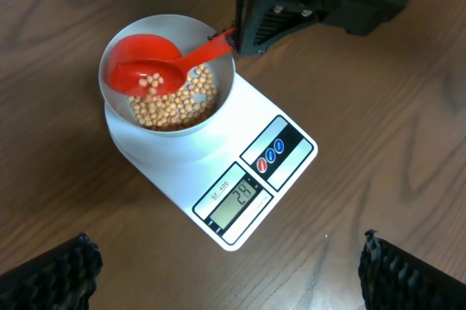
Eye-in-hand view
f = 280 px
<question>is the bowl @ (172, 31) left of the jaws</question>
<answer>Yes</answer>
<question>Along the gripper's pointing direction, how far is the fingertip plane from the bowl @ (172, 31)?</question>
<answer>8.8 in from the fingertips.</answer>
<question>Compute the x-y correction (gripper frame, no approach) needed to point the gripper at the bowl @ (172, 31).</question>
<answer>It's 2.2 in left and 2.4 in up.</answer>
